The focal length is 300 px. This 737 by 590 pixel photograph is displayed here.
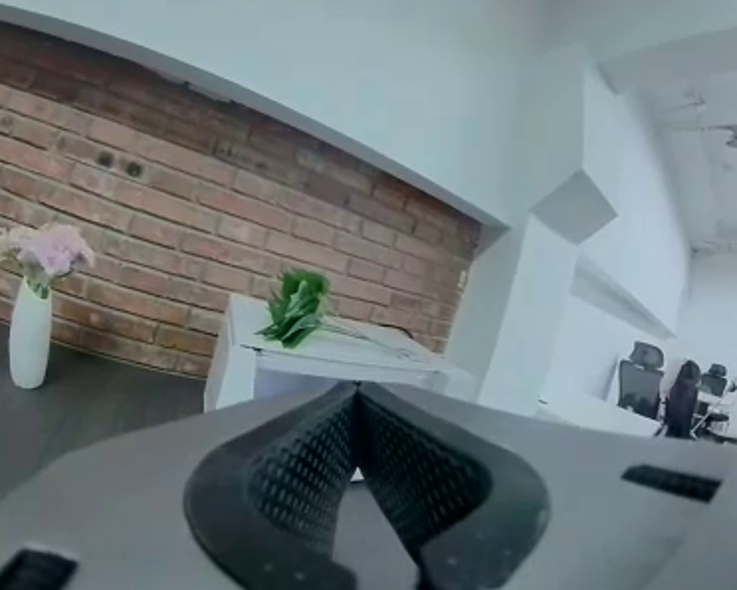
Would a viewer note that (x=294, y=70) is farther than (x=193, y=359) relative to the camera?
No

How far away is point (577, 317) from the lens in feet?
5.43

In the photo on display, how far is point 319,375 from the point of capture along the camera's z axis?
1.426 feet

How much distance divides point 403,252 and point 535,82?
845mm

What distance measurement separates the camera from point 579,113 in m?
0.73

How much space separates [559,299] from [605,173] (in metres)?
0.49

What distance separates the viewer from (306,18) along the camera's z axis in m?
0.48

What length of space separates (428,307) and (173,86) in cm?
96.0

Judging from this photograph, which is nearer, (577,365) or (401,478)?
(401,478)

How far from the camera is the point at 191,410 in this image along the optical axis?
561mm

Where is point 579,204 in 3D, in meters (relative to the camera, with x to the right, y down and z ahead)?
(0.718, -0.279, 0.864)

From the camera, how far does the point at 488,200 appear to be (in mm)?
852

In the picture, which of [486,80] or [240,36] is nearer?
[240,36]

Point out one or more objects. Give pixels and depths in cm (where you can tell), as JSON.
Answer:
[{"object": "white vase", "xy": [28, 329]}, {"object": "brick wall", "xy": [117, 173], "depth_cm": 49.5}]

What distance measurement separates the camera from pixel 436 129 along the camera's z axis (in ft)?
2.32

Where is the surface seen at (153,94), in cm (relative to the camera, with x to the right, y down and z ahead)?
(-48.7, -43.4, 47.9)

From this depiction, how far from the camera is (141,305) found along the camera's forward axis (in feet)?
1.94

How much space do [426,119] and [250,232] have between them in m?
0.54
